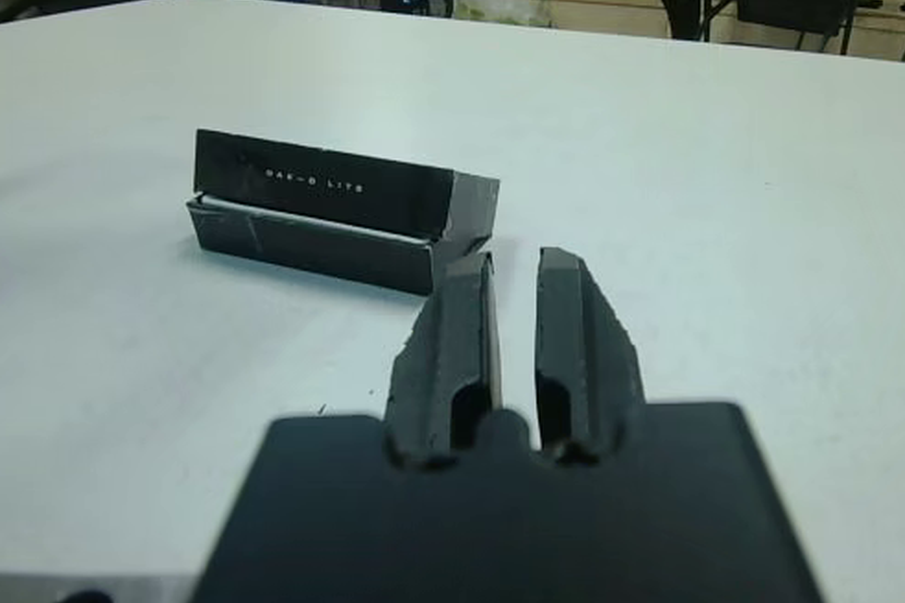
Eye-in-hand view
The overall length of the box seen at <305, 248> works out to 0.124 m.
From the lens, the lid seen at <325, 183> is about 0.216 m away.
The box seen at <305, 248> has a width of 0.048 m.
As the crow flies, the box seen at <305, 248> to the lid seen at <325, 183> is 0.027 m.
